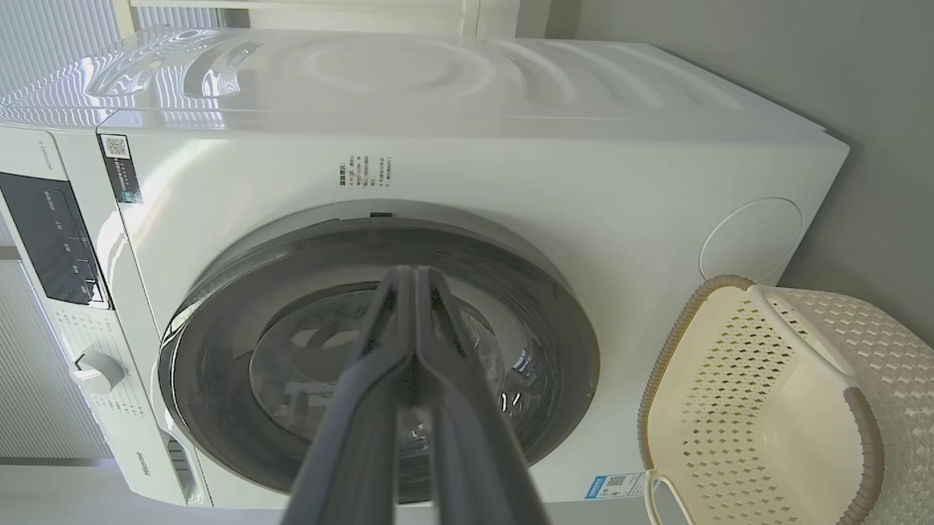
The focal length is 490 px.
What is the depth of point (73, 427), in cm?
180.0
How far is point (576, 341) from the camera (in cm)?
45.5
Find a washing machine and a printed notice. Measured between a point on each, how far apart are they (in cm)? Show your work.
Washing machine: pixel (237, 166), depth ~ 40.7 cm
Printed notice: pixel (365, 171), depth ~ 41.5 cm
Offset across the image ~ 10.8 cm
Depth offset = 41.5 - 40.7 = 0.8 cm
Total distance = sqrt(offset across the image**2 + depth offset**2) = sqrt(10.8**2 + 0.8**2) = 10.8 cm
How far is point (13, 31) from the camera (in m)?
1.149
